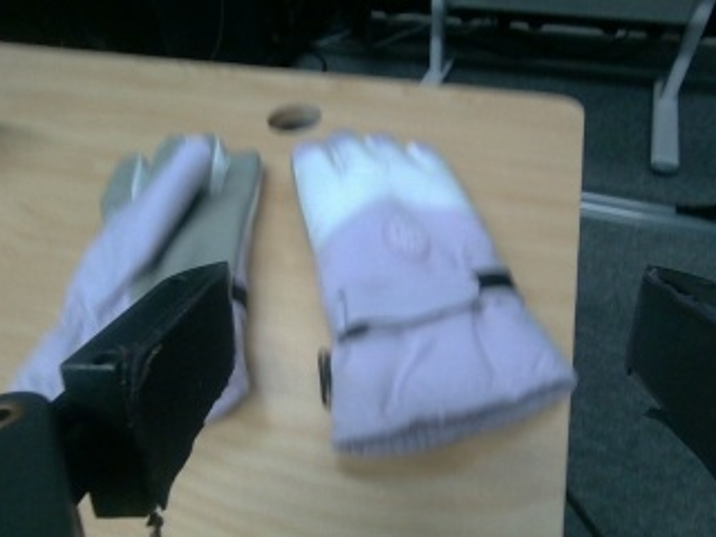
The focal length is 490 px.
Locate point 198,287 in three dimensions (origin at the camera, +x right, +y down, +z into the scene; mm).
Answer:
(-27, 3, 83)

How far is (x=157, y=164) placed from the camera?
14.70 inches

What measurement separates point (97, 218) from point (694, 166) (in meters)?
1.44

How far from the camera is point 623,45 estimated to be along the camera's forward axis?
5.755ft

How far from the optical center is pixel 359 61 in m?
1.86

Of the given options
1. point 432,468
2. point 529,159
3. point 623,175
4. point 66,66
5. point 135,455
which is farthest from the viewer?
point 623,175

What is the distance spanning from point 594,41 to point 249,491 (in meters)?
2.06

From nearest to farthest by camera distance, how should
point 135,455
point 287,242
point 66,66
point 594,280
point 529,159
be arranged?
point 135,455
point 287,242
point 529,159
point 66,66
point 594,280

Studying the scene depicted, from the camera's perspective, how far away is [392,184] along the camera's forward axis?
309mm

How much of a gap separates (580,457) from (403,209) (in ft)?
2.37

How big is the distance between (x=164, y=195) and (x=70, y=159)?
0.599 ft

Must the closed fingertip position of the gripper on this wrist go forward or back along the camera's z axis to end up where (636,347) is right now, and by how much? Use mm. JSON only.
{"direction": "back", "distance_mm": 24}

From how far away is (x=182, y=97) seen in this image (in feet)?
1.61

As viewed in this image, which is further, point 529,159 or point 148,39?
point 148,39

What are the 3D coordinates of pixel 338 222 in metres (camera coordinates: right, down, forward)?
(-0.011, -0.027, 0.291)

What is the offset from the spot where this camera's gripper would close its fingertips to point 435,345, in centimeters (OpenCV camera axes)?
(2.2, 3.0, 11.8)

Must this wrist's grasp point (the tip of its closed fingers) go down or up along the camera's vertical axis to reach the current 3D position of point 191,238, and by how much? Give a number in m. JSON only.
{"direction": "up", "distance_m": 0.025}

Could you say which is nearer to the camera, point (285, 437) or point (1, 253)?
point (285, 437)

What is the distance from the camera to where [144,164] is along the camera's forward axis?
37.8 centimetres

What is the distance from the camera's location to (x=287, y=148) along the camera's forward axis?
415mm

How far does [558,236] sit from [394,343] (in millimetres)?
153

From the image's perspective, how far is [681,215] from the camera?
3.722ft

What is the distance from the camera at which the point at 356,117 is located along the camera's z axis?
1.443 feet

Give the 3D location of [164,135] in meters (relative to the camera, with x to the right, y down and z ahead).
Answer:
(-0.173, -0.120, 0.444)

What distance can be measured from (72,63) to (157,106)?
0.17 metres

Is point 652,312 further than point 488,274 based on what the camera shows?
No

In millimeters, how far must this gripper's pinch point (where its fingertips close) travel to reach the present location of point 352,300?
142
